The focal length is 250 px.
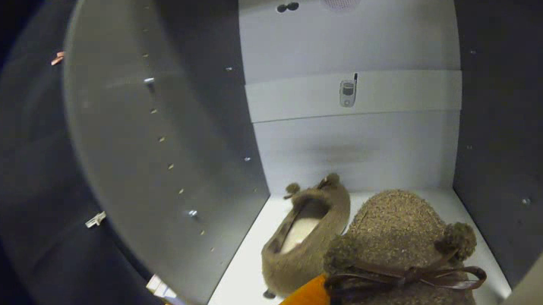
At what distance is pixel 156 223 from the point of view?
0.224 meters

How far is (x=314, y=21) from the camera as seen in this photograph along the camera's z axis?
34.0 cm

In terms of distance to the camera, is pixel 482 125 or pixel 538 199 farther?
pixel 482 125

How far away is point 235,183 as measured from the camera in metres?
0.382

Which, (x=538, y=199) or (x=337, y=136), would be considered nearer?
(x=538, y=199)

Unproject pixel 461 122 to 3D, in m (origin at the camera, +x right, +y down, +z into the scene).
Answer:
(0.289, -0.060, 0.303)

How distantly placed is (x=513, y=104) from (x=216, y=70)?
379 mm

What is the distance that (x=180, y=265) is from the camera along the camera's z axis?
9.29 inches

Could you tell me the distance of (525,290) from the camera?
0.098 m

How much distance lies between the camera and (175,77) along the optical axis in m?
0.267

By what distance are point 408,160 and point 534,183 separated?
9.73 inches

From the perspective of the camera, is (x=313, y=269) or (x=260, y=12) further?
(x=260, y=12)

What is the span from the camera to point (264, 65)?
397 millimetres

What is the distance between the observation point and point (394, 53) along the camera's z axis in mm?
316

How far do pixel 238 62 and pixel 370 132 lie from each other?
260mm

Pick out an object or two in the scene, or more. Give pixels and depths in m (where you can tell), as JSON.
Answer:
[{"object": "dark panel", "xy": [36, 156]}, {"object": "shoe cabinet", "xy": [351, 35], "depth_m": 0.329}, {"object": "horizontal white rail", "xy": [389, 94], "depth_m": 0.343}]

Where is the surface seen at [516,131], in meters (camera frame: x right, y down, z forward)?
(0.236, -0.030, 0.156)

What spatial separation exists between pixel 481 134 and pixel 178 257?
0.409 metres
